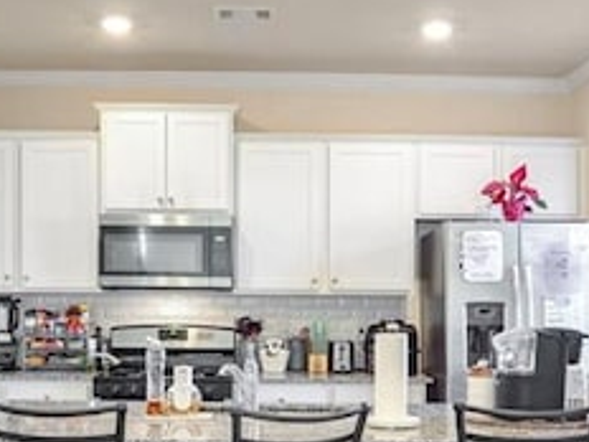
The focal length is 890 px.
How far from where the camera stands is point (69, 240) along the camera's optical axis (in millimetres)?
5181

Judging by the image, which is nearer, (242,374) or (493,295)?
(242,374)

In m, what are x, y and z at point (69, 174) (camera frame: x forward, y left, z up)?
(5.20, 1.31, 0.27)

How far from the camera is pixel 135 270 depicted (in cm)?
515

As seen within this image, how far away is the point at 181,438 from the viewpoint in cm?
261

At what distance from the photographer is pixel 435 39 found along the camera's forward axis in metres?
4.75

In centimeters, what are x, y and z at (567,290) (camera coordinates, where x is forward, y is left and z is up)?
(470, -145, -38)

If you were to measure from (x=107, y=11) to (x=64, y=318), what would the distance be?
195cm

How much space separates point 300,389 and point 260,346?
0.45m

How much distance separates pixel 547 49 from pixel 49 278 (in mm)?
3096

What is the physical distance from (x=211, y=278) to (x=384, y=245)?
104cm

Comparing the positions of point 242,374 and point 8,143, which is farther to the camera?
point 8,143

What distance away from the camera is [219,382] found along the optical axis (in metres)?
4.96

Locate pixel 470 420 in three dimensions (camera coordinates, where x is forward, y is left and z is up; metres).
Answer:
(2.59, -0.52, -0.59)

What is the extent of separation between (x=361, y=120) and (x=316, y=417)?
338 centimetres

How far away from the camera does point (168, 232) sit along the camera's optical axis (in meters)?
5.18

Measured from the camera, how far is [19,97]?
217 inches

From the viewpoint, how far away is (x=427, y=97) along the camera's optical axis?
5.56m

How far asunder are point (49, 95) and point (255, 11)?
5.92 ft

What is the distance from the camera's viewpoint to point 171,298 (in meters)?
5.41
